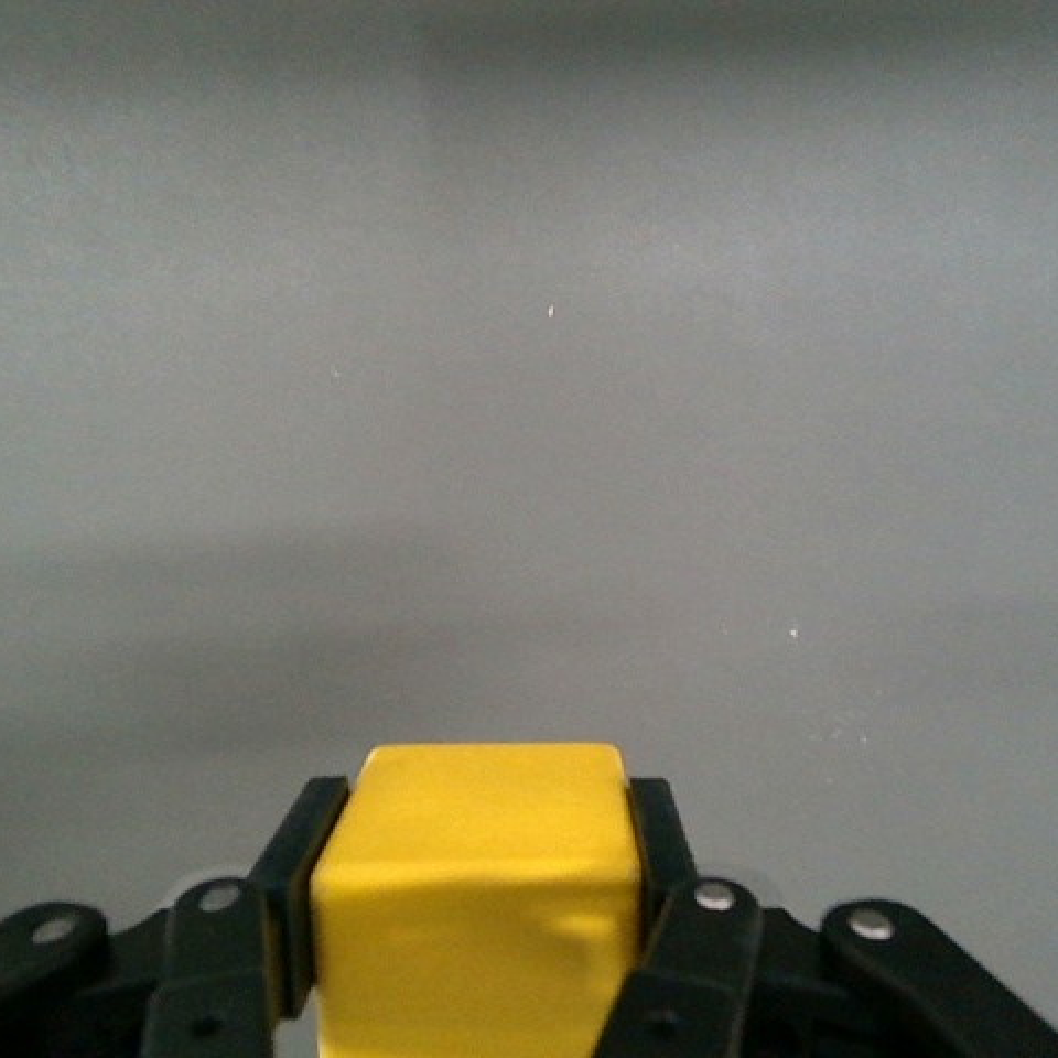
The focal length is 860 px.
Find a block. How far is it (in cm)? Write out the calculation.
Location: (479, 876)
Endpoints: (311, 901), (638, 901)
Span in the image = 638 − 311 = 327 px
True span ≈ 4.6 cm
Distance = focal length × true span / span in the image = 860 × 4.6 / 327 = 12.1 cm
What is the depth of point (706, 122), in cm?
43.7
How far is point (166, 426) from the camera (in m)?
0.47
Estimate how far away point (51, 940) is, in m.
0.10
